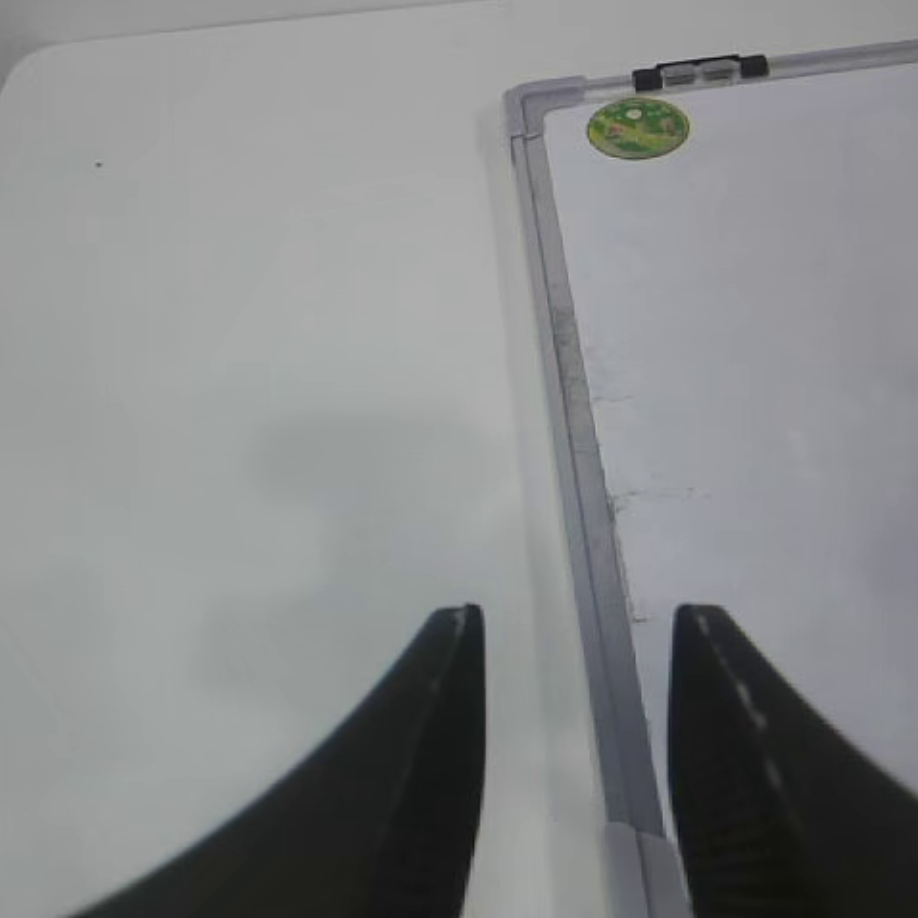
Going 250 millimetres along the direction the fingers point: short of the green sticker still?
Yes
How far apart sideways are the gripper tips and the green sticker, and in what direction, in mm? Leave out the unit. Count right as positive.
+34
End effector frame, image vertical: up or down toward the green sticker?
up
